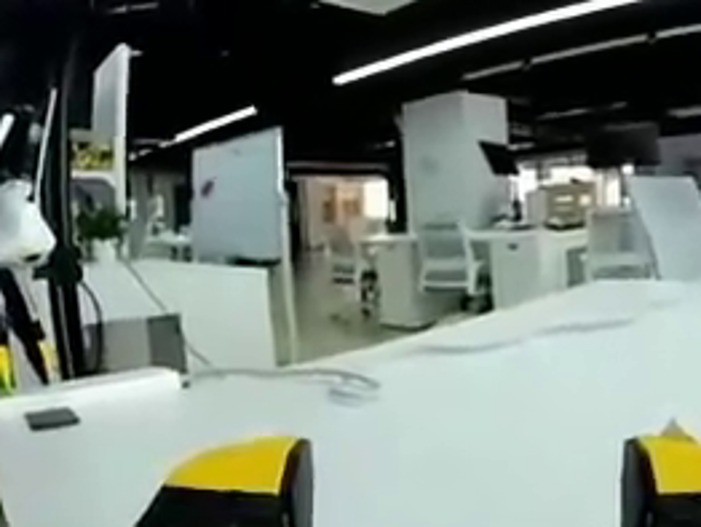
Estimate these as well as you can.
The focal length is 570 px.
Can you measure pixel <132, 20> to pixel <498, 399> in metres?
0.79 metres
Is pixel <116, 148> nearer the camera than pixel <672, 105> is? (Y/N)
Y
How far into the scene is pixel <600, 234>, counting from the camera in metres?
3.59 metres
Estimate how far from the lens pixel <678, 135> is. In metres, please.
4.65 metres
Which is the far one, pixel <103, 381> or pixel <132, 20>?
pixel <132, 20>
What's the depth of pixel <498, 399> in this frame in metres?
0.49 metres
